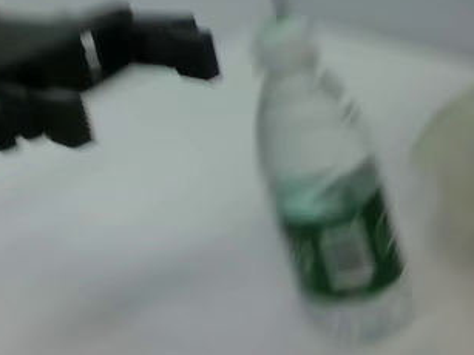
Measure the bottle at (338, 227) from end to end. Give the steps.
Physical size ~ 17.7 cm
Endpoints: (275, 22), (374, 340)
Size in the image = sqrt((374 - 275)**2 + (340 - 22)**2) = 333 px
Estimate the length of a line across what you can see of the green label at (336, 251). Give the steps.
Physical size ~ 5.3 cm
Endpoints: (295, 263), (395, 235)
Size in the image = sqrt((395 - 295)**2 + (263 - 235)**2) = 104 px
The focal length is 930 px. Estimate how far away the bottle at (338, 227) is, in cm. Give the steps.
Depth = focal length * physical size / size in the image = 930 * 17.7 / 333 = 49.4 cm
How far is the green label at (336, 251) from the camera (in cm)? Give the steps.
Depth = focal length * physical size / size in the image = 930 * 5.3 / 104 = 47.4 cm
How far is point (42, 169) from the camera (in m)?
0.847
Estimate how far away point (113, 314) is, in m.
0.590
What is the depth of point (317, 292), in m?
0.490
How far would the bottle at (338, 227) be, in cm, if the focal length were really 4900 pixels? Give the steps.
Depth = focal length * physical size / size in the image = 4900 * 17.7 / 333 = 260.5 cm
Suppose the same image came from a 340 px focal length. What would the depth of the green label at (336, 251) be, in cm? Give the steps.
Depth = focal length * physical size / size in the image = 340 * 5.3 / 104 = 17.3 cm
